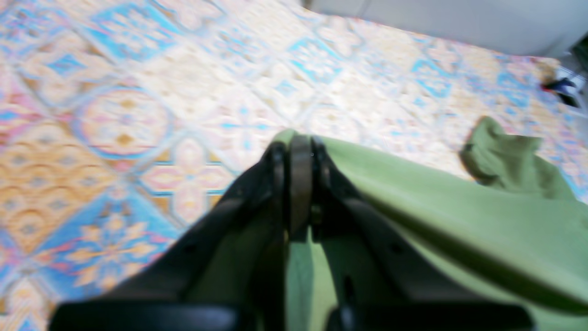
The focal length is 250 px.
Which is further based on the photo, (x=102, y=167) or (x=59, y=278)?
(x=102, y=167)

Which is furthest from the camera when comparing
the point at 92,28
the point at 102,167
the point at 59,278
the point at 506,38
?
the point at 506,38

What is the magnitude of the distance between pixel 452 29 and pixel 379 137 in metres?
0.36

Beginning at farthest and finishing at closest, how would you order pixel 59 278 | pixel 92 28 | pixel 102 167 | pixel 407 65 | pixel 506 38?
pixel 506 38
pixel 407 65
pixel 92 28
pixel 102 167
pixel 59 278

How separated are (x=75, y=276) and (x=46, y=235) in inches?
1.68

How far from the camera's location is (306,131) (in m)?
0.32

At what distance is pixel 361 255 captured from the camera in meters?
0.07

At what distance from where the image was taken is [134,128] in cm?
25.7

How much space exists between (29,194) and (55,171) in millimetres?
26

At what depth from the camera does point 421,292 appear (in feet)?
0.17

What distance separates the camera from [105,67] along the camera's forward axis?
27.4 cm

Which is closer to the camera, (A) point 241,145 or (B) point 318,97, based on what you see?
(A) point 241,145

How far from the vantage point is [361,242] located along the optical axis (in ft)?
0.22

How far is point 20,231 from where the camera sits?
0.20 meters

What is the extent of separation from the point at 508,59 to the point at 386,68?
0.41 meters

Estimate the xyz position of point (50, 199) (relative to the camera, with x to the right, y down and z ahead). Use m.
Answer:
(-0.212, 0.027, 0.210)

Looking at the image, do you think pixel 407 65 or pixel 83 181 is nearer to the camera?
pixel 83 181

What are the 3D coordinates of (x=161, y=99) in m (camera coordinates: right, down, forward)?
(-0.154, -0.077, 0.279)

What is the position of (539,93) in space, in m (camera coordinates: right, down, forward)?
(0.566, -0.176, 0.577)

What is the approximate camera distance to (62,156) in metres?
0.23

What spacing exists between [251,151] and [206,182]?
0.200 ft

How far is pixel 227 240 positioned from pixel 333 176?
4.5cm

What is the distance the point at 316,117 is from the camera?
33.9cm
